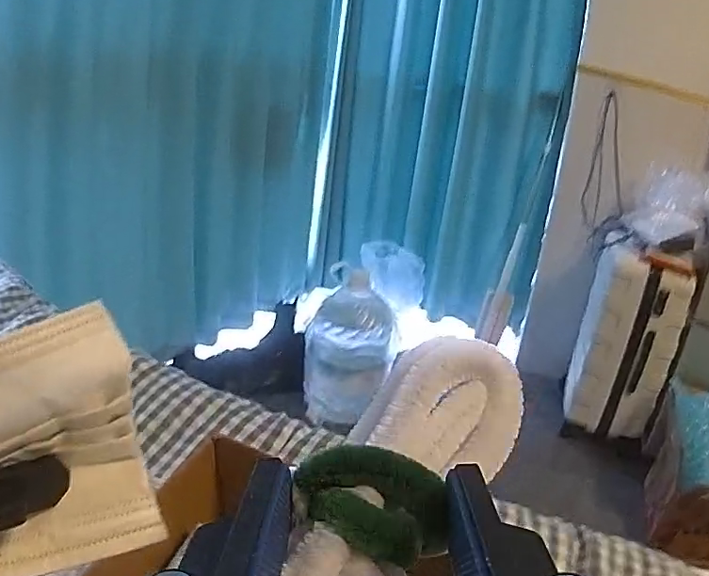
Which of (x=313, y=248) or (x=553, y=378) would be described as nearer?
(x=553, y=378)

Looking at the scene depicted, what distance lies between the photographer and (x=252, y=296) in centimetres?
207.8

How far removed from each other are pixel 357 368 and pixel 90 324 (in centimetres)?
152.1

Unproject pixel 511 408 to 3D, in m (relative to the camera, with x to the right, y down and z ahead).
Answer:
(0.038, 0.029, 0.135)

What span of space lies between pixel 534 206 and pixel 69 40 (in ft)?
5.322

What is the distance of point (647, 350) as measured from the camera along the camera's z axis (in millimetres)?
1538

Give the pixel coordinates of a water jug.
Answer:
[346, 345]

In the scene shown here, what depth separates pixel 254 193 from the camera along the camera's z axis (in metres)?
1.919

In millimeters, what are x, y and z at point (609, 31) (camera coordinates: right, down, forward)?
(848, -878, 1690)

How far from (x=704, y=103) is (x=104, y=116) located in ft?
5.858

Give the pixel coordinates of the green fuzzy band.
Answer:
(369, 492)

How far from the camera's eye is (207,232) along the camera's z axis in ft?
5.734

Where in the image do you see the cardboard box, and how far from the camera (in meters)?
(192, 498), 0.376 meters

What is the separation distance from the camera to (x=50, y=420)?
15.1 cm

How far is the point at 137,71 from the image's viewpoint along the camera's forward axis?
1299 mm

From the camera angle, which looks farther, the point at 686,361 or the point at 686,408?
the point at 686,361

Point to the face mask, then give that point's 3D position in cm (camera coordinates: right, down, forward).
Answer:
(29, 391), at (-9.1, 2.7, 14.3)

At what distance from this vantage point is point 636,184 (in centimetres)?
179.0

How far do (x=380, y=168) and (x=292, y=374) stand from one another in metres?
0.867

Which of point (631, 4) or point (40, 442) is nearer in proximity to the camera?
point (40, 442)

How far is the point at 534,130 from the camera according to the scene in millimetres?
1991
